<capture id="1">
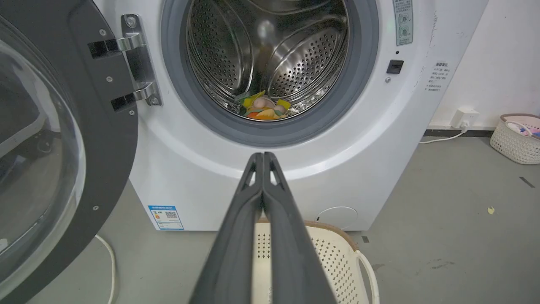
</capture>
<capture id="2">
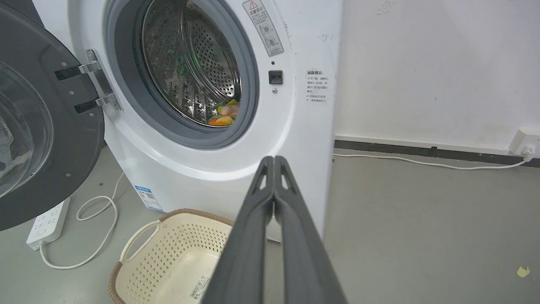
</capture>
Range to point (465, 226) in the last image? About 23.0 in.
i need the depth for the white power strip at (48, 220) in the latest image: About 28.2 in.
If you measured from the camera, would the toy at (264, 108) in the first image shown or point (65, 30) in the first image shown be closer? The nearer one is point (65, 30) in the first image shown.
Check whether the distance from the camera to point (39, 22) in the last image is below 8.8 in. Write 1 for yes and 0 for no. 0
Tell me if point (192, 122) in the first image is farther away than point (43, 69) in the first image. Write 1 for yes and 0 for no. 1
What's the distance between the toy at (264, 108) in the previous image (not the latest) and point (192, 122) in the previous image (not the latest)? Just about 8.3 in.
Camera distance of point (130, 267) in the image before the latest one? Approximately 20.6 in.
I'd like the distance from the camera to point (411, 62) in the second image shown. Its depth is about 26.7 in.
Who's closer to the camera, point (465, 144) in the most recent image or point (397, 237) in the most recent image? Closer: point (397, 237) in the most recent image
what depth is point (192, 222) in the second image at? It's about 21.9 in away.
